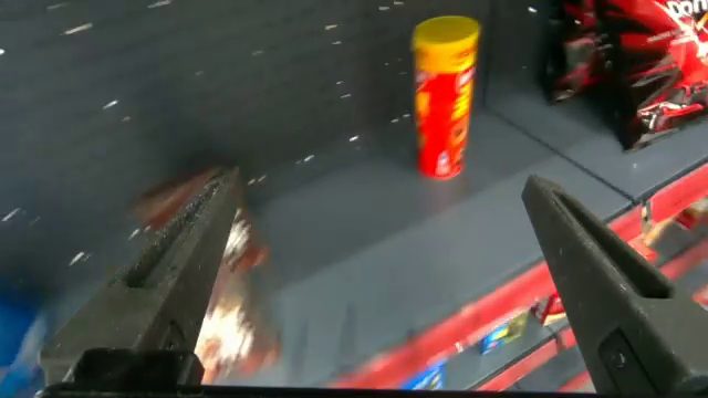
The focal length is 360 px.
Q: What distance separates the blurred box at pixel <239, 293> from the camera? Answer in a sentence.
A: I'd say 31.1 centimetres.
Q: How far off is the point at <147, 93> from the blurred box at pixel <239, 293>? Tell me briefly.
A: roughly 23.2 centimetres
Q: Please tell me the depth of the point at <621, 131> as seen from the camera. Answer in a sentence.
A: I'd estimate 52.3 centimetres.
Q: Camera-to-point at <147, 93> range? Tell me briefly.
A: 37.6 centimetres, roughly.
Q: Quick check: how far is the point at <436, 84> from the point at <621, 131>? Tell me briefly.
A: Best guess: 31.4 centimetres.
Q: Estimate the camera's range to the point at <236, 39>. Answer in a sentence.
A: It's 37.8 centimetres away.
